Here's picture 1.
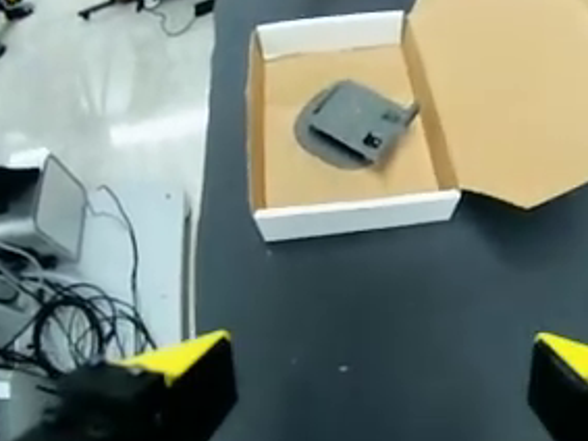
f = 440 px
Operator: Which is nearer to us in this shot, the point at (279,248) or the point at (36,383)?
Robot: The point at (279,248) is closer to the camera.
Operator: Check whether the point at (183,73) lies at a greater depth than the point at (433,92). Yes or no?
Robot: Yes.
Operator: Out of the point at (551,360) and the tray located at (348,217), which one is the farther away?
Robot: It's the tray located at (348,217).
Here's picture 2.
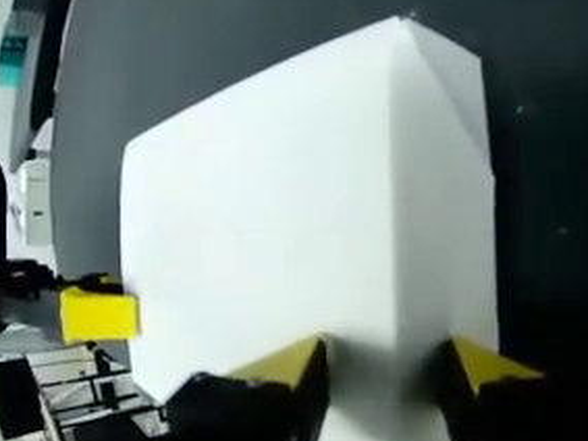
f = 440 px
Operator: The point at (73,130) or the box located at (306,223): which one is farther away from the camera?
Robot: I'd go with the point at (73,130).
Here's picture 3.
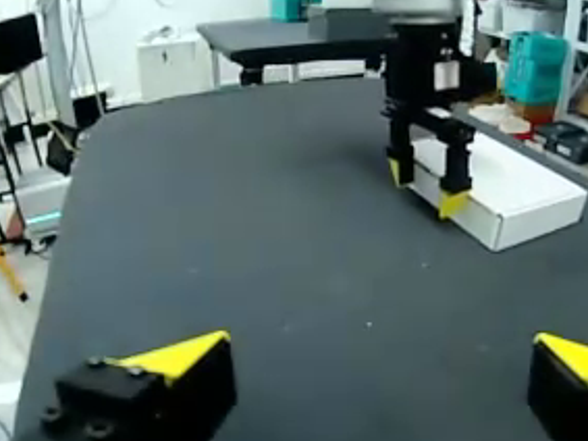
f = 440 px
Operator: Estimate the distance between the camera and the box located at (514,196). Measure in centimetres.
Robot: It's about 41.4 centimeters away.
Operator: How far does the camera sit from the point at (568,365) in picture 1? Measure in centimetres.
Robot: About 7.9 centimeters from the camera.
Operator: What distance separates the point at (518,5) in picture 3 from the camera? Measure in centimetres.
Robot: It's roughly 264.5 centimeters from the lens.
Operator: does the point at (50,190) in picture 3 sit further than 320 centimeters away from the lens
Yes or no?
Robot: No.
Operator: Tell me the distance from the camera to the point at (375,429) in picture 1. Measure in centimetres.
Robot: It's roughly 26.7 centimeters from the lens.
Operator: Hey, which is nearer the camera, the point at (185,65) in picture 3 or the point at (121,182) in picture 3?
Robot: That would be the point at (121,182) in picture 3.
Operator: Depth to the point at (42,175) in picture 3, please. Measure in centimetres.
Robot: Looks like 172.3 centimeters.
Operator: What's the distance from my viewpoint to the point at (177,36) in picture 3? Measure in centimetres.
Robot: Roughly 282.5 centimeters.
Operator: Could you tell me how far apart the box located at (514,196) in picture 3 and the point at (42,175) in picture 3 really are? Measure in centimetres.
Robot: Roughly 190.2 centimeters.
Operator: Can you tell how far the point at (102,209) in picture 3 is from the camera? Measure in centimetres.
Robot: Depth: 52.1 centimeters.
